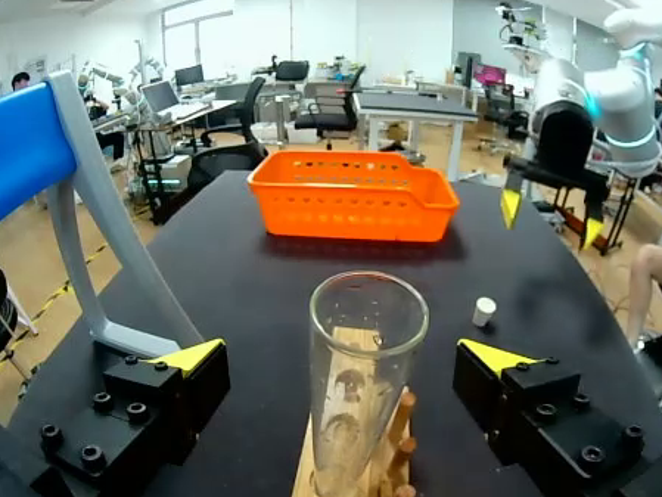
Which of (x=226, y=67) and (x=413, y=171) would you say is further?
(x=226, y=67)

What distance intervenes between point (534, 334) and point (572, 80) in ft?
1.250

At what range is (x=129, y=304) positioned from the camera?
0.329 metres

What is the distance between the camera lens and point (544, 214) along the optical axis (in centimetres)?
192.0

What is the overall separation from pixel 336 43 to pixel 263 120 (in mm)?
1910

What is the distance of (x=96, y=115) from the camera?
216.2 cm

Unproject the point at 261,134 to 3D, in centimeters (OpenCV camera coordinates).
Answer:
(-82.0, -132.1, 344.0)

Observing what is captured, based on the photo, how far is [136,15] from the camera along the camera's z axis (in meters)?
3.660

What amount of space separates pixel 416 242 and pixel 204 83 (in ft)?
18.276

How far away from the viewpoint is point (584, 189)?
282mm

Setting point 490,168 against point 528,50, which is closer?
point 528,50

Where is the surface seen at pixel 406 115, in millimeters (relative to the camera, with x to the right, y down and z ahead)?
(406, -715, 1553)

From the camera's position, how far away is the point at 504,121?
128.15 inches

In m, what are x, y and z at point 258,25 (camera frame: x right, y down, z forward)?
(-1.240, -3.682, 4.151)

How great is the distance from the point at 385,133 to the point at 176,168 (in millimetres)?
2530

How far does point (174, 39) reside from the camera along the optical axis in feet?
14.111

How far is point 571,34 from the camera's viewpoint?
3.383 metres

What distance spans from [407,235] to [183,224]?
0.363 meters

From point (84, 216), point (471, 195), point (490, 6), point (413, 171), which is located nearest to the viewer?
point (413, 171)

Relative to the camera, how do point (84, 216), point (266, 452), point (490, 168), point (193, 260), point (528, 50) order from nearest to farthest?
point (266, 452) < point (193, 260) < point (528, 50) < point (84, 216) < point (490, 168)

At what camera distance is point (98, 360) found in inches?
10.01

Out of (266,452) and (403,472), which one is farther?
(266,452)

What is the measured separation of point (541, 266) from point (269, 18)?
5.471m
